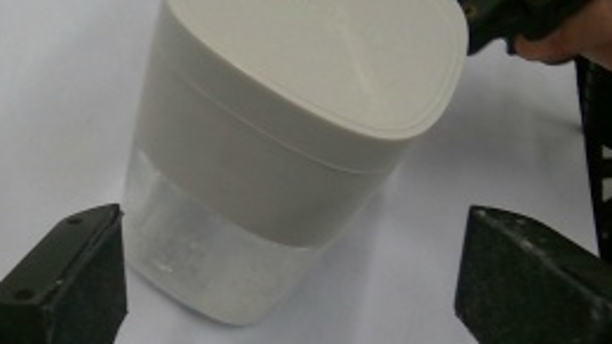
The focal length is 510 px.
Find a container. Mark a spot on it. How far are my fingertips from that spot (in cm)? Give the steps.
Where the fingertips would meet: pixel (287, 240), depth ~ 11.2 cm
Container: pixel (308, 38), depth ~ 12.7 cm
Ahead = object depth - fingertip depth = 12.7 - 11.2 = 1.5 cm
Right of the fingertips ~ 0.7 cm
Down from the fingertips ~ -5.0 cm
Straight-line distance = sqrt(ahead**2 + right**2 + down**2) = sqrt(1.5**2 + 0.7**2 + (-5.0)**2) = 5.3 cm
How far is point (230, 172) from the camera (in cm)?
13.4
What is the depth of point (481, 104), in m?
0.331
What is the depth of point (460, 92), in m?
0.331
